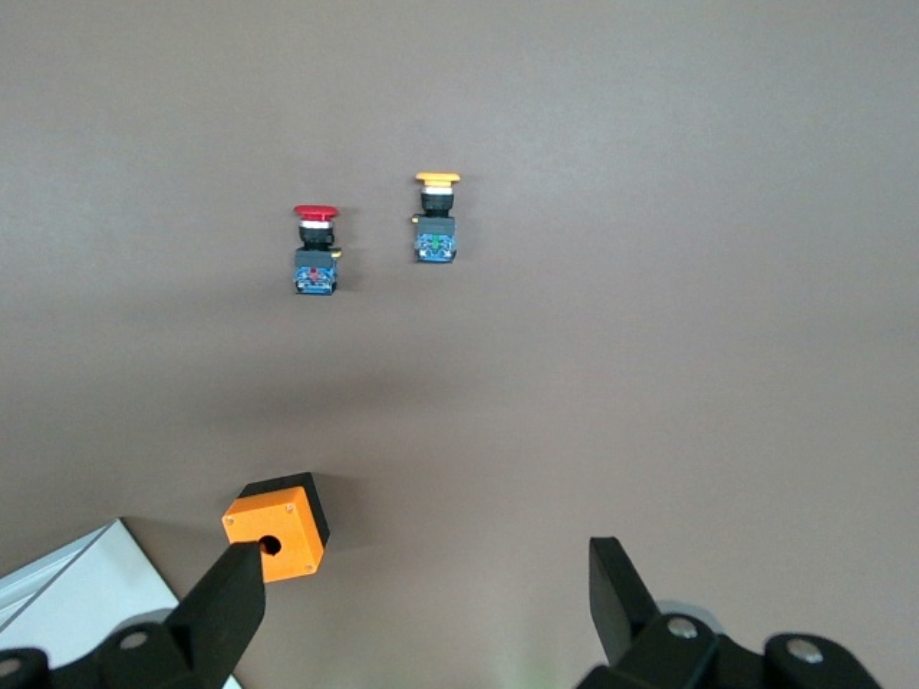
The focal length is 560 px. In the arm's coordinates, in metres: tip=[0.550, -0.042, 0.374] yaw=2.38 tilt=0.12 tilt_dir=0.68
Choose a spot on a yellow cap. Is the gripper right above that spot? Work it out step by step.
Yellow cap: pixel (432, 178)
Where the gripper would land: (453, 318)
Offset right in the image ≈ -0.015 m
Offset up in the image ≈ 0.128 m
Image right, in the arm's axes = (cos(yaw), sin(yaw)) = (cos(2.38), sin(2.38)) = (-0.724, 0.690)
Image up, in the arm's axes = (-sin(yaw), cos(yaw)) = (-0.690, -0.724)
Move = offset right · image right + offset up · image up = -0.015 · (-0.724, 0.690) + 0.128 · (-0.690, -0.724) = (-0.077, -0.103) m
New position = tip + move = (0.550, -0.042) + (-0.077, -0.103) = (0.473, -0.145) m
Length of the move = √((-0.077)² + (-0.103)²) = 0.129 m
Lined up (within 0.02 m)? 0.129 ≥ 0.02, so no
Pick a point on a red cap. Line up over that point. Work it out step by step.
Red cap: pixel (323, 214)
Where the gripper would land: (453, 318)
Offset right in the image ≈ -0.110 m
Offset up in the image ≈ 0.098 m
Image right, in the arm's axes = (cos(yaw), sin(yaw)) = (cos(2.38), sin(2.38)) = (-0.724, 0.690)
Image up, in the arm's axes = (-sin(yaw), cos(yaw)) = (-0.690, -0.724)
Move = offset right · image right + offset up · image up = -0.110 · (-0.724, 0.690) + 0.098 · (-0.690, -0.724) = (0.012, -0.147) m
New position = tip + move = (0.550, -0.042) + (0.012, -0.147) = (0.562, -0.189) m
Length of the move = √(0.012² + (-0.147)²) = 0.147 m
Lined up before moving (within 0.02 m)? 0.147 ≥ 0.02, so no
